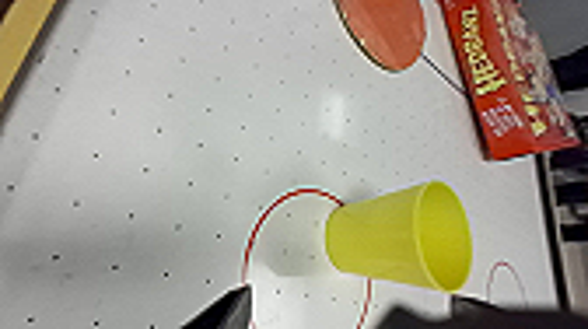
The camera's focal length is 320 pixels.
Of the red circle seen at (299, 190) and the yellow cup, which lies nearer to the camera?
the yellow cup

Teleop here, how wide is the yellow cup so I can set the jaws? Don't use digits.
six centimetres

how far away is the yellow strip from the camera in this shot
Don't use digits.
fourteen centimetres

